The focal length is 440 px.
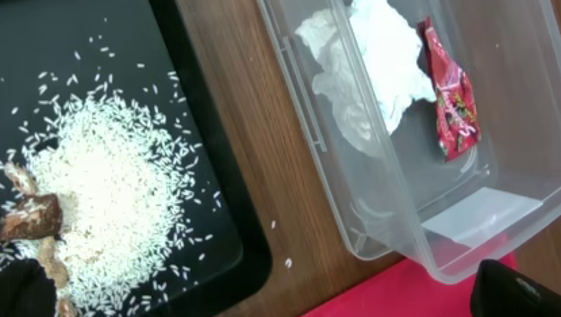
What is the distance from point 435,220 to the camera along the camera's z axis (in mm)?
401

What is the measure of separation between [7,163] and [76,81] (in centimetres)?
7.3

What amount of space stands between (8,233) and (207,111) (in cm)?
15.8

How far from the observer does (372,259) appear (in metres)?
0.41

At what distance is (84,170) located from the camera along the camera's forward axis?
12.36 inches

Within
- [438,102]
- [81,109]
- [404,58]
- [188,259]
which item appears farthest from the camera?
[438,102]

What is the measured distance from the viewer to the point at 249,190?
36.8 cm

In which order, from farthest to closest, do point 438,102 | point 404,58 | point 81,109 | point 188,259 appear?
point 438,102, point 404,58, point 188,259, point 81,109

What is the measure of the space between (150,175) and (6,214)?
0.331ft

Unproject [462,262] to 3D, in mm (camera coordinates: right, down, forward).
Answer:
(131, 74, 326)

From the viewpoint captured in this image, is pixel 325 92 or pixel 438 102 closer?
pixel 325 92

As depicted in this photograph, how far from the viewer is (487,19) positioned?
396 millimetres

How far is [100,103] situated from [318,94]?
0.18 m

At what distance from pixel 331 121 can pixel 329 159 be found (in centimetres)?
3.4

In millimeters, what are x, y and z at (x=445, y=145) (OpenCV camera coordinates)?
(157, -13, 424)

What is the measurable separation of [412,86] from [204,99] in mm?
182

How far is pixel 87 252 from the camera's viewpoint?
31.8cm

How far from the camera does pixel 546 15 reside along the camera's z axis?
0.35 metres

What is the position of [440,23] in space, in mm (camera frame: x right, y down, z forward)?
(158, -134, 431)

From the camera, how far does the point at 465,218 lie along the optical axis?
1.258ft

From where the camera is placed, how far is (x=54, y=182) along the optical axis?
0.31 meters

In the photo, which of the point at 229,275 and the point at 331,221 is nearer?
the point at 229,275

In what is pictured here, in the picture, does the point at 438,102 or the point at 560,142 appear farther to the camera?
the point at 438,102
